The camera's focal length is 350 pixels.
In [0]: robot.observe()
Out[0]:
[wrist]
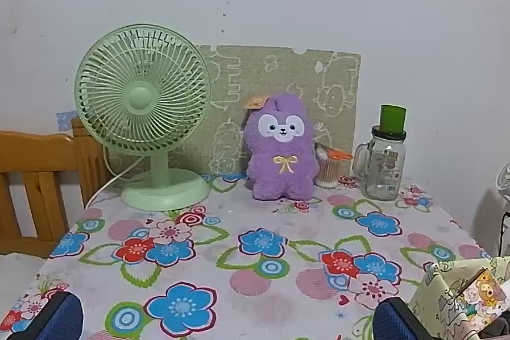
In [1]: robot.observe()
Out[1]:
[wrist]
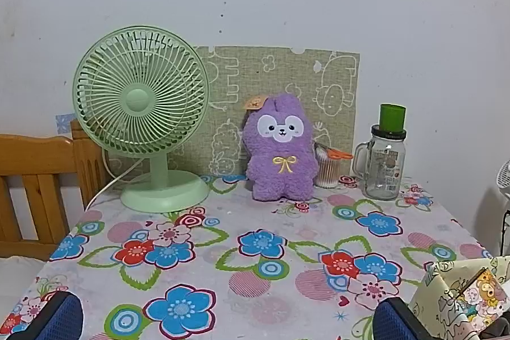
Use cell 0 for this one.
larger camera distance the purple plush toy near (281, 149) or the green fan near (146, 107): the purple plush toy
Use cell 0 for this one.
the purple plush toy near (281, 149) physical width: 13.2 centimetres
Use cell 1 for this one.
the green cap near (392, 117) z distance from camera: 60.4 centimetres
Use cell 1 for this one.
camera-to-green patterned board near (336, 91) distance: 71.9 centimetres
